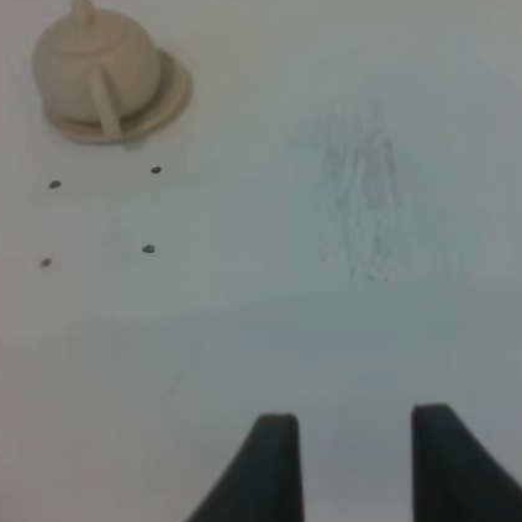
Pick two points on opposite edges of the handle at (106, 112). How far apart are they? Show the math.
True size: about 5.0 cm
Endpoints: (92, 67), (114, 138)
Apparent size = sqrt((114 - 92)^2 + (138 - 67)^2) = 74 px
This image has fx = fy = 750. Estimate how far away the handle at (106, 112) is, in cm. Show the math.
Distance from the camera = focal length * true size / apparent size = 750 * 5.0 / 74 = 50.7 cm
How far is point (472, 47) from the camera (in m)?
0.578
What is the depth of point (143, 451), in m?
0.103
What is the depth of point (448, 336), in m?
0.421
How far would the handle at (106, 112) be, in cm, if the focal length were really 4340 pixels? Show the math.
Distance from the camera = focal length * true size / apparent size = 4340 * 5.0 / 74 = 293.2 cm
